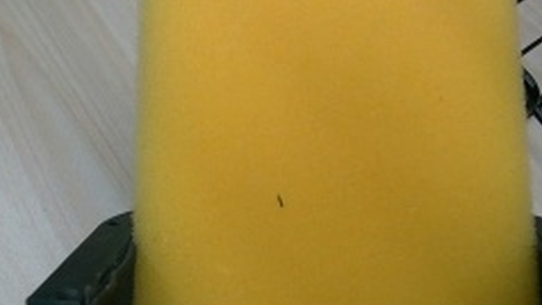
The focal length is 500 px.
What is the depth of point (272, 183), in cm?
8.4
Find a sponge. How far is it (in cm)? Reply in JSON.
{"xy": [333, 221], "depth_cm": 8.4}
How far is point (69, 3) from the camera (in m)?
0.228
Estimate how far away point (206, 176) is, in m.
0.085
